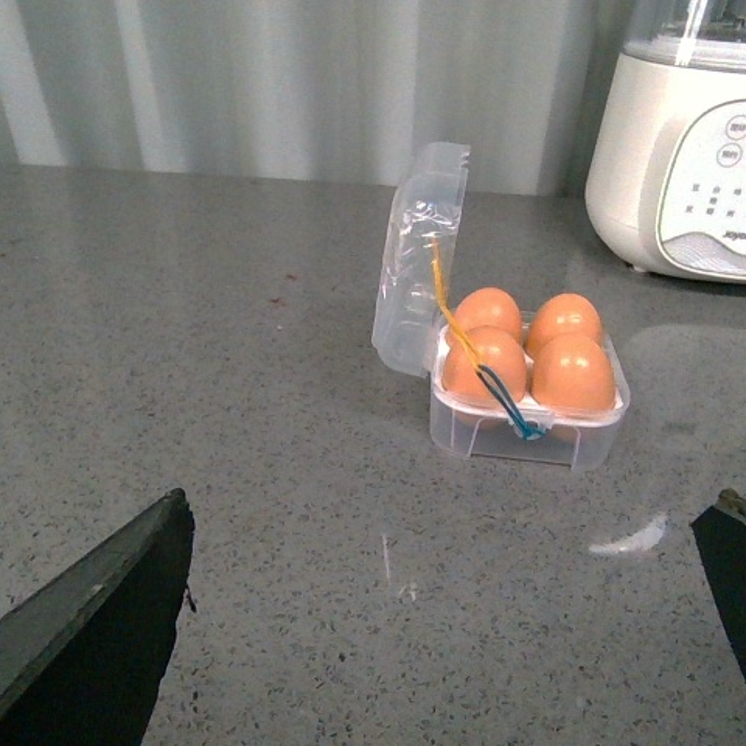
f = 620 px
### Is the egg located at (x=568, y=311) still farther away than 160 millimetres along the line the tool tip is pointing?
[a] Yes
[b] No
a

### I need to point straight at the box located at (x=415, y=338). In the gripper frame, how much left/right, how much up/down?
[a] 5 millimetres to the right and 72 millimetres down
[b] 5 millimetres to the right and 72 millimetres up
a

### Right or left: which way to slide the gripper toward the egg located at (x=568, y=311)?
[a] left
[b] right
b

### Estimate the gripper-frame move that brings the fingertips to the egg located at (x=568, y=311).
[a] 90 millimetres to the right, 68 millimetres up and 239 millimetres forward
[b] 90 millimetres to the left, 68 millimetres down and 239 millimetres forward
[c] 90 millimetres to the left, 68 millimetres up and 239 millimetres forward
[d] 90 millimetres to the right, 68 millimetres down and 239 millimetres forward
d

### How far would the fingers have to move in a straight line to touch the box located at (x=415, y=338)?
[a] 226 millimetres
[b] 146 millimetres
a

